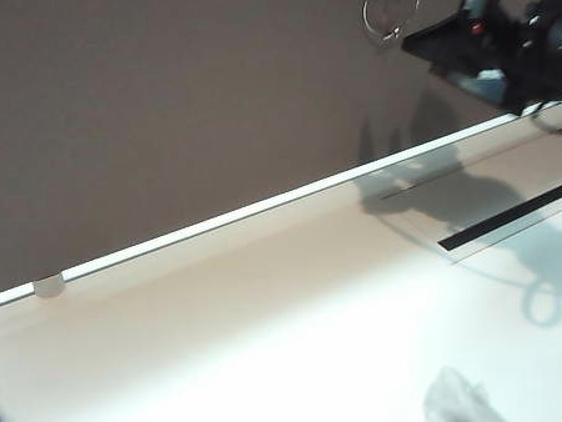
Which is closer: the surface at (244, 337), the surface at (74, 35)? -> the surface at (74, 35)
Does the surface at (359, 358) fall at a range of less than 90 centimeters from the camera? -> yes
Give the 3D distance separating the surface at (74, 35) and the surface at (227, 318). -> 23.3 centimeters
